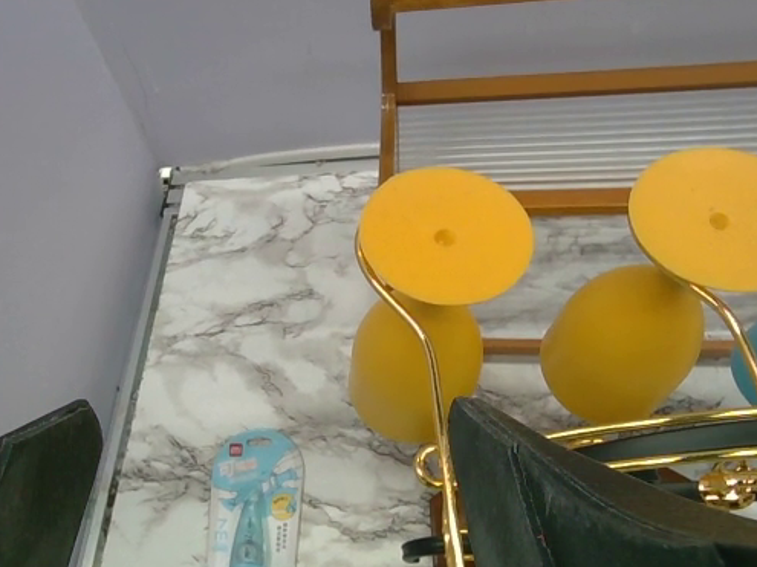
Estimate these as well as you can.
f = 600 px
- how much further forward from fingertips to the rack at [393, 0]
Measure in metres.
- Approx. 0.286 metres.
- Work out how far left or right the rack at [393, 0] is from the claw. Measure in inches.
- 2.5 inches to the right to line up with the rack at [393, 0].
